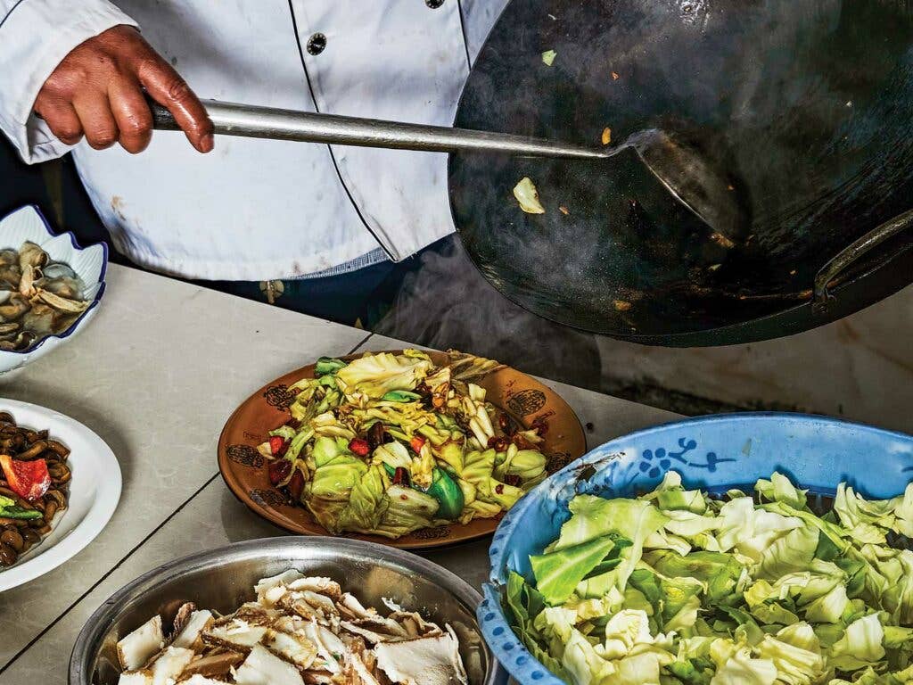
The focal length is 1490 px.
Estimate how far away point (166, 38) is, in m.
1.329
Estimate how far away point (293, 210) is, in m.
1.441
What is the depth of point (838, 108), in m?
0.955
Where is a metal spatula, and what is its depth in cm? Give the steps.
Pixel: (419, 137)
Edges: (150, 105), (729, 183)
Size in the image = sqrt((729 - 150)^2 + (183 - 105)^2) = 584 px
Physical size ≈ 37.0 cm
Distance = focal length * physical size / size in the image = 1490 * 37.0 / 584 = 94.4 cm
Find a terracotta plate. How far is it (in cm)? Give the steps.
Pixel: (300, 522)
Edges: (221, 466), (582, 431)
Size in the image = sqrt((582 - 221)^2 + (466 - 431)^2) = 363 px
Physical size ≈ 26.3 cm
Distance = focal length * physical size / size in the image = 1490 * 26.3 / 363 = 108.0 cm
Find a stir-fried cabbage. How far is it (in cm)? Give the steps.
Pixel: (400, 446)
Edges: (263, 443), (545, 457)
Size in the image = sqrt((545 - 263)^2 + (457 - 443)^2) = 282 px
Physical size ≈ 20.1 cm
Distance = focal length * physical size / size in the image = 1490 * 20.1 / 282 = 106.2 cm
